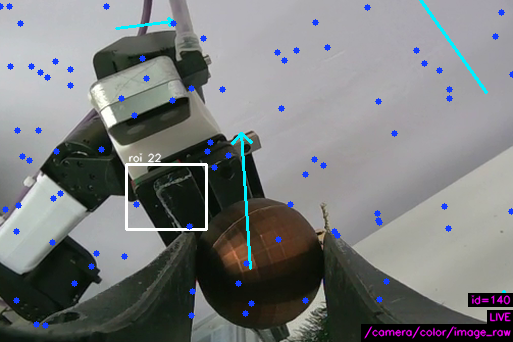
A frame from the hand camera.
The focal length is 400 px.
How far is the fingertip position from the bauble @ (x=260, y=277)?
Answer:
2.1 centimeters
